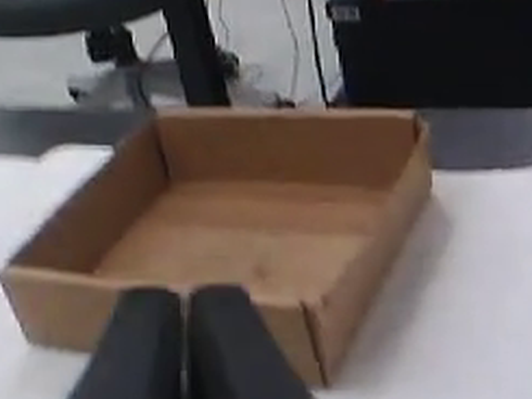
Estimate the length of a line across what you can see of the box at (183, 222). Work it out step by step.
True span ≈ 16.8 cm
Endpoints: (63, 205), (396, 254)
Span in pixels = √((396 - 63)² + (254 - 205)²) = 337 px
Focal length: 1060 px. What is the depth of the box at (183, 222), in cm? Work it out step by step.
Distance = focal length · true span / span in pixels = 1060 · 16.8 / 337 = 52.8 cm
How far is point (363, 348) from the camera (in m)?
0.44
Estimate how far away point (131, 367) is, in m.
0.10
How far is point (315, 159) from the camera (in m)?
0.56
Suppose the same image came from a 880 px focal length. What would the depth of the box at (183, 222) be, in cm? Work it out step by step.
Distance = focal length · true span / span in pixels = 880 · 16.8 / 337 = 43.9 cm
